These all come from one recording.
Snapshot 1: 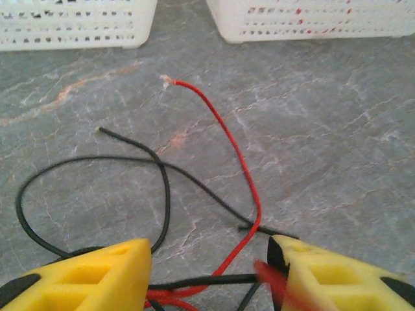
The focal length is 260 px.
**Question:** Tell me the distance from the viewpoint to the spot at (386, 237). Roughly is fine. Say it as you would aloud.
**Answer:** one hundred ninety millimetres

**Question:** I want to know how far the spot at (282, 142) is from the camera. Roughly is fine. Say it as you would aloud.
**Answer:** two hundred twenty-eight millimetres

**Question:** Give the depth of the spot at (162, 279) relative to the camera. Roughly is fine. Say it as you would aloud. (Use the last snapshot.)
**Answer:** one hundred fifty-eight millimetres

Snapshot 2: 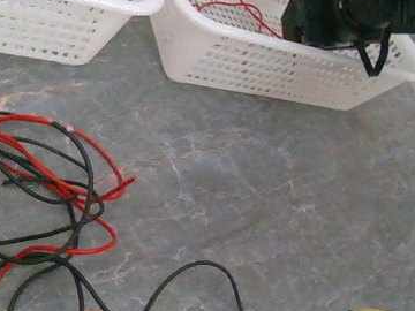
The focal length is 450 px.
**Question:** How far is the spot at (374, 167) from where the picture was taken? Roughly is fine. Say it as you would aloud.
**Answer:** five hundred eighty-two millimetres

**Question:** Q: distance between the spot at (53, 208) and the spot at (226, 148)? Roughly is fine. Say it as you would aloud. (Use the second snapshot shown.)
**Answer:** one hundred ninety-eight millimetres

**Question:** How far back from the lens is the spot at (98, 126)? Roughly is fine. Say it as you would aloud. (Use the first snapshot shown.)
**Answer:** two hundred fourteen millimetres

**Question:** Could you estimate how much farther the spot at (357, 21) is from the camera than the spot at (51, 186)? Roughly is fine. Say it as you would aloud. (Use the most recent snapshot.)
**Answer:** one hundred eight millimetres

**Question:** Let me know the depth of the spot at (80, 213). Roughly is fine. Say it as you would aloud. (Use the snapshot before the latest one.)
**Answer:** one hundred seventy-four millimetres

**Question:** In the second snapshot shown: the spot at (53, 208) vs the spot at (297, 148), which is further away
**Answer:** the spot at (297, 148)

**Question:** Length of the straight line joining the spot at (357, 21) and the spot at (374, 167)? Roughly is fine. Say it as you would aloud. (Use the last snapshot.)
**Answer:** two hundred eight millimetres

